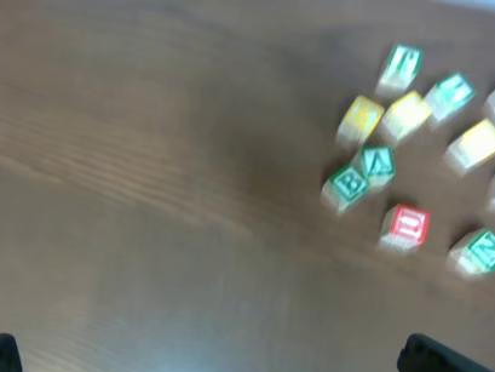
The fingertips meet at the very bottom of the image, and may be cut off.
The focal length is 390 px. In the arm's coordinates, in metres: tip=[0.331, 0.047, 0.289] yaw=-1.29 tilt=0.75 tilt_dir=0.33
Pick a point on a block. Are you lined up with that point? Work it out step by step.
Block: at (482, 141)
Where the gripper would land if it went straight down: (216, 343)
Error right in the picture ≈ 0.255 m
Error up in the picture ≈ 0.188 m
Picture right, in the arm's axes = (cos(yaw), sin(yaw)) = (cos(-1.29), sin(-1.29)) = (0.277, -0.961)
Picture up, in the arm's axes = (-sin(yaw), cos(yaw)) = (0.961, 0.277)
Move = error right * picture right + error up * picture up = 0.255 * (0.277, -0.961) + 0.188 * (0.961, 0.277) = (0.251, -0.193) m
Goal = tip + move = (0.331, 0.047) + (0.251, -0.193) = (0.582, -0.146) m
Distance to move = sqrt(0.251^2 + (-0.193)^2) = 0.317 m
Lined up (within 0.02 m)? 0.317 >= 0.02, so no
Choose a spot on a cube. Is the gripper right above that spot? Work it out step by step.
Cube: at (344, 189)
Where the gripper would land if it went straight down: (216, 343)
Error right in the picture ≈ 0.121 m
Error up in the picture ≈ 0.141 m
Picture right, in the arm's axes = (cos(yaw), sin(yaw)) = (cos(-1.29), sin(-1.29)) = (0.277, -0.961)
Picture up, in the arm's axes = (-sin(yaw), cos(yaw)) = (0.961, 0.277)
Move = error right * picture right + error up * picture up = 0.121 * (0.277, -0.961) + 0.141 * (0.961, 0.277) = (0.169, -0.077) m
Goal = tip + move = (0.331, 0.047) + (0.169, -0.077) = (0.500, -0.030) m
Distance to move = sqrt(0.169^2 + (-0.077)^2) = 0.186 m
Lined up (within 0.02 m)? 0.186 >= 0.02, so no
